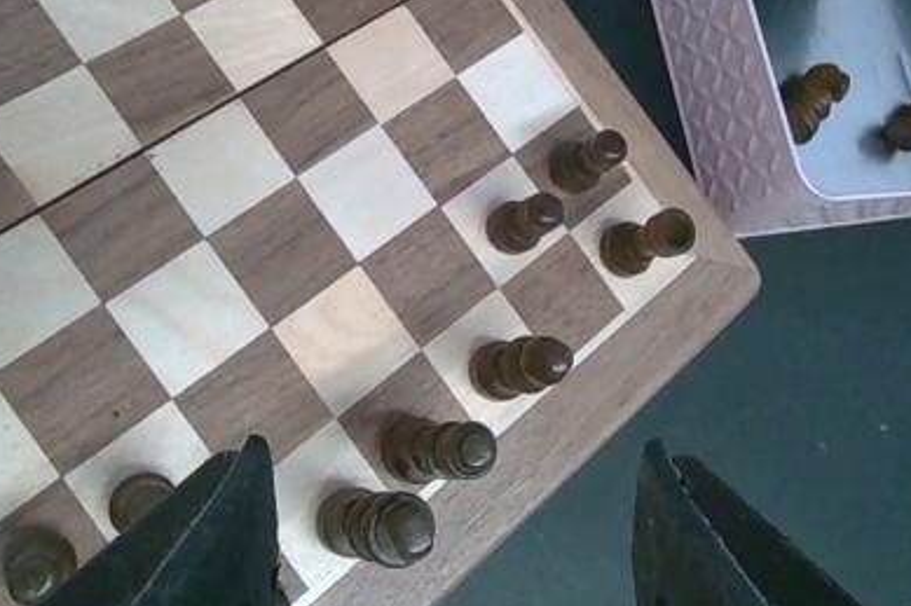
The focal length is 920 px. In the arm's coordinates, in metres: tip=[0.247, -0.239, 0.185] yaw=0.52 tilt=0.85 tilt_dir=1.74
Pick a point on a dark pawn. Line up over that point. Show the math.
Dark pawn: at (385, 529)
Going straight down, the gripper lands at: (243, 504)
Error right in the picture ≈ 0.023 m
Error up in the picture ≈ -0.005 m
Picture right, in the arm's axes = (cos(yaw), sin(yaw)) = (cos(0.52), sin(0.52)) = (0.868, 0.497)
Picture up, in the arm's axes = (-sin(yaw), cos(yaw)) = (-0.497, 0.868)
Move = error right · picture right + error up · picture up = 0.023 · (0.868, 0.497) + (-0.005) · (-0.497, 0.868) = (0.022, 0.007) m
New position = tip + move = (0.247, -0.239) + (0.022, 0.007) = (0.269, -0.232) m
Distance to move = √(0.022² + 0.007²) = 0.023 m
Already lined up (within 0.02 m)? 0.023 ≥ 0.02, so no
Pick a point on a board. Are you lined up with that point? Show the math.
Board: at (279, 272)
Going straight down, the gripper lands at: (243, 504)
Error right in the picture ≈ 0.005 m
Error up in the picture ≈ 0.059 m
Picture right, in the arm's axes = (cos(yaw), sin(yaw)) = (cos(0.52), sin(0.52)) = (0.868, 0.497)
Picture up, in the arm's axes = (-sin(yaw), cos(yaw)) = (-0.497, 0.868)
Move = error right · picture right + error up · picture up = 0.005 · (0.868, 0.497) + 0.059 · (-0.497, 0.868) = (-0.025, 0.054) m
New position = tip + move = (0.247, -0.239) + (-0.025, 0.054) = (0.222, -0.185) m
Distance to move = √((-0.025)² + 0.054²) = 0.060 m
Lined up (within 0.02 m)? 0.060 ≥ 0.02, so no
